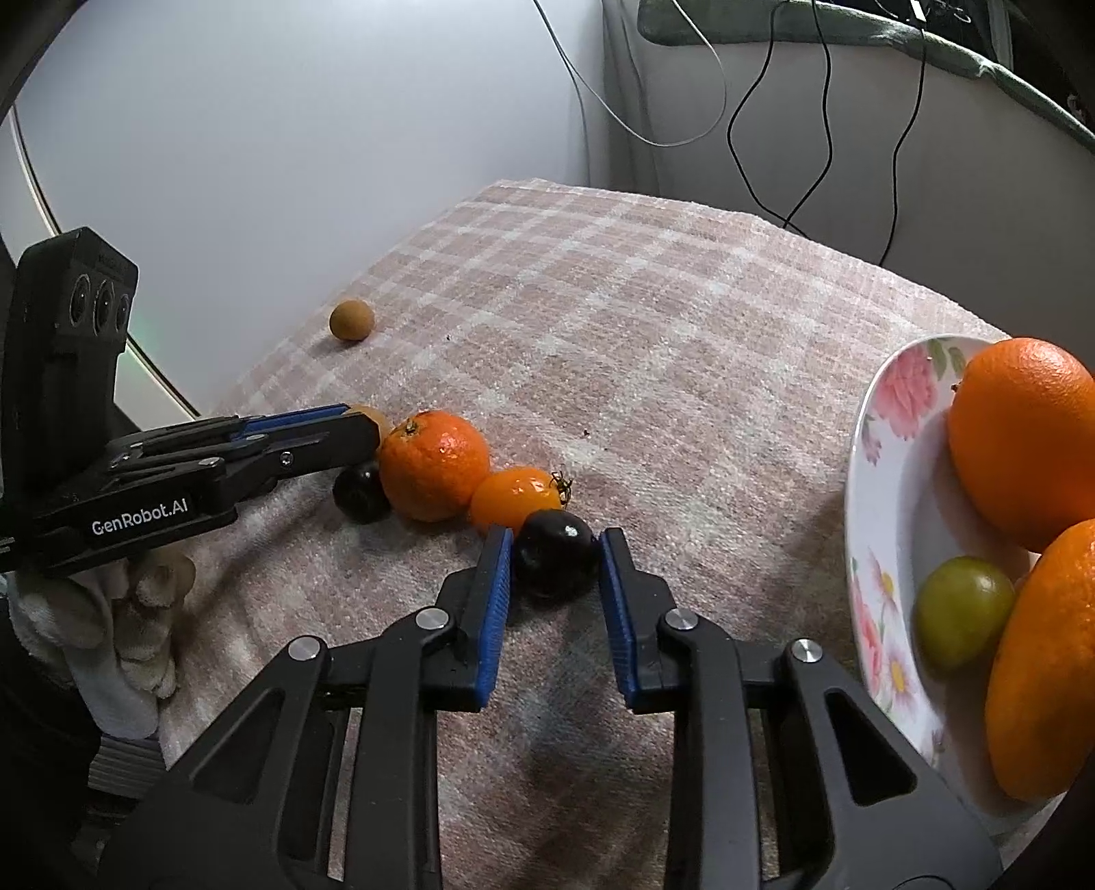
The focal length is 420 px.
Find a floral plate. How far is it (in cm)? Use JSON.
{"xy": [883, 480], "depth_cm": 9.2}
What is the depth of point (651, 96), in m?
0.42
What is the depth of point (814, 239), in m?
0.41
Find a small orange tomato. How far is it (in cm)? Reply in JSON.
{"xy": [515, 497], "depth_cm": 12.6}
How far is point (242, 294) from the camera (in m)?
0.25
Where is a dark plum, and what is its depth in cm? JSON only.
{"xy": [556, 562], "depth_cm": 10.8}
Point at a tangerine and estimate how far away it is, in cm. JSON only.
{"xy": [433, 464], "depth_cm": 12.9}
